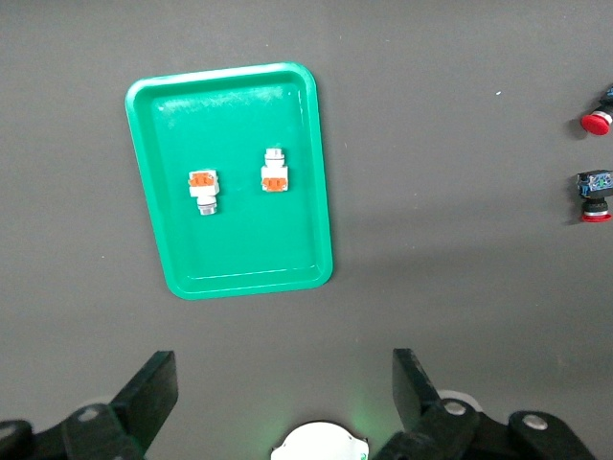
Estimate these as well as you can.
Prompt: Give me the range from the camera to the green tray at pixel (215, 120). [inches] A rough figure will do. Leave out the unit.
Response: 21

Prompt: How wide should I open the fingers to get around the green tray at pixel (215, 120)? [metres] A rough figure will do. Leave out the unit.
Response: 0.26

